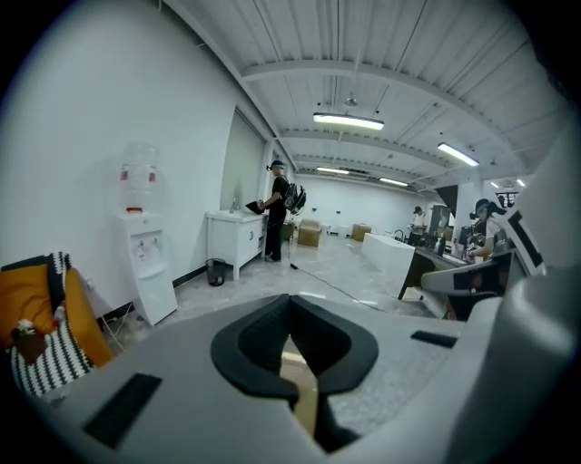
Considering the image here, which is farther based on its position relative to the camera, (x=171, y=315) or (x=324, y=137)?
(x=324, y=137)

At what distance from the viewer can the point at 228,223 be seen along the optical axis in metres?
1.553

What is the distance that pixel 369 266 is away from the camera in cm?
260.8

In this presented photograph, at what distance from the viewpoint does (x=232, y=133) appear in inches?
74.46

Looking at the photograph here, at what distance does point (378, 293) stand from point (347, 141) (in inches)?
124.55

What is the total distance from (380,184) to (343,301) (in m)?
4.902

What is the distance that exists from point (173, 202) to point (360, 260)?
3.503 meters

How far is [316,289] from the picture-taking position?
1674 millimetres

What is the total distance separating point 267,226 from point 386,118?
9.946 ft

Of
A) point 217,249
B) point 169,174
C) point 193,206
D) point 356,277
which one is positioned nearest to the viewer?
point 169,174

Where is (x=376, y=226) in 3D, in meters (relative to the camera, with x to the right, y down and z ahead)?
(3.376, -0.155, 4.747)

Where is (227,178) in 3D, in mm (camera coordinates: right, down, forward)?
(-963, -834, 2026)

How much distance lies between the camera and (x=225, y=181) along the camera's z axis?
2.001m

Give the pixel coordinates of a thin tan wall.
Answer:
[304, 391]

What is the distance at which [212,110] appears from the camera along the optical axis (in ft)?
4.039

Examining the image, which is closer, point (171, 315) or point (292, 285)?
point (171, 315)

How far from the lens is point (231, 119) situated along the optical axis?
158.5cm

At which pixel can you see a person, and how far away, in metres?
[278, 213], 2.231 metres

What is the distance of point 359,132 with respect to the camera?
8.437 feet
